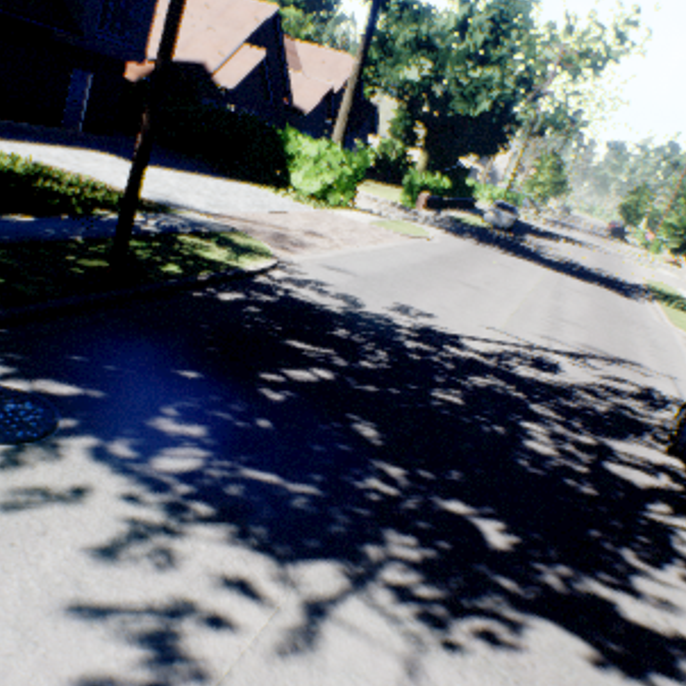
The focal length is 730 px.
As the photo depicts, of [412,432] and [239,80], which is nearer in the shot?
[412,432]

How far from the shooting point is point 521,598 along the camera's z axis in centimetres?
605

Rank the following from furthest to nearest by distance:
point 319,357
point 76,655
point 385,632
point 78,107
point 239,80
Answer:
point 239,80, point 78,107, point 319,357, point 385,632, point 76,655

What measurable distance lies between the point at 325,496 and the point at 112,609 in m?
2.57

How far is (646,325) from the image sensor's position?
960 inches

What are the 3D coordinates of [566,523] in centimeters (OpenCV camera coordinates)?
(225, 185, 774)

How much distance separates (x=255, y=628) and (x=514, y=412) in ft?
22.9

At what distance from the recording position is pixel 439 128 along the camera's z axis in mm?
50351

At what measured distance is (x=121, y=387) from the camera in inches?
285

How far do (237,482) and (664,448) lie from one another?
311 inches

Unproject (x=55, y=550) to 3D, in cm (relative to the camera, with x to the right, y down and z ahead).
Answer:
(-189, 136, 459)

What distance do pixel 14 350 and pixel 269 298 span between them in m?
5.77

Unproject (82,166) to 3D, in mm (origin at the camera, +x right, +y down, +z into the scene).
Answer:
(-7305, -4903, 19565)

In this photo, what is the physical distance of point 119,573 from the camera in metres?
4.61

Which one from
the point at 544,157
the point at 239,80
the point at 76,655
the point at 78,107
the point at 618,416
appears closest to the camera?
the point at 76,655

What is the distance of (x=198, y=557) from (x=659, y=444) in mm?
8906

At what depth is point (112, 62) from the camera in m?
27.8

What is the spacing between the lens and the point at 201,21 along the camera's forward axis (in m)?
36.4

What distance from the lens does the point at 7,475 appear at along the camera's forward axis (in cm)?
517

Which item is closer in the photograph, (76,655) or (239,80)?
(76,655)

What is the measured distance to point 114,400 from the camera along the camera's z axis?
690 centimetres

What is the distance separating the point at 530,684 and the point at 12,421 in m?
4.44

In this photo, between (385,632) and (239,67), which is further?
(239,67)
